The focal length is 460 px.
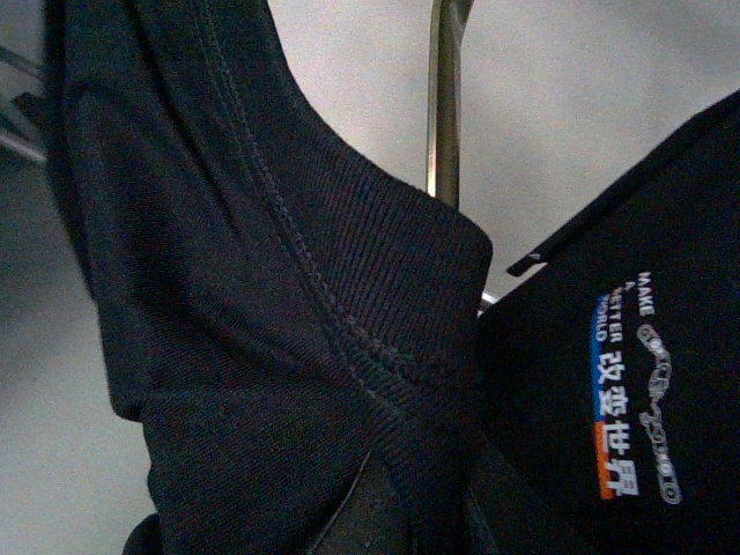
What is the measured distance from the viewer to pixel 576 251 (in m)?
0.557

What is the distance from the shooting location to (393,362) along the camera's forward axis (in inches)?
2.75

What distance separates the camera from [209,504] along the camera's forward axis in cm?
9.6

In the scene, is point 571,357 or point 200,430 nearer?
point 200,430

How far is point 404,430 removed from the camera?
2.70 inches

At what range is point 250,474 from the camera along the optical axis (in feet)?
0.310

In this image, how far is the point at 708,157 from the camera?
0.416 meters

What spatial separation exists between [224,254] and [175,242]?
0.019 meters

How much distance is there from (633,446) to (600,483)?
0.051 m

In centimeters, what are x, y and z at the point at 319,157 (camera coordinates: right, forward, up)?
(-1.0, 8.7, 2.4)

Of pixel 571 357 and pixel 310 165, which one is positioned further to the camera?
pixel 571 357

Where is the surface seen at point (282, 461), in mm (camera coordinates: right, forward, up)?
(-18, 92, -36)

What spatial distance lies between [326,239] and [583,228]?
0.526 meters

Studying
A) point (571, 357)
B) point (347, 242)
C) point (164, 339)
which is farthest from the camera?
point (571, 357)

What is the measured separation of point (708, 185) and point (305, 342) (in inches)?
18.24

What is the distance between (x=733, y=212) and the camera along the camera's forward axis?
0.385 meters

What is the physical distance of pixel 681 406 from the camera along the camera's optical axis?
15.16 inches
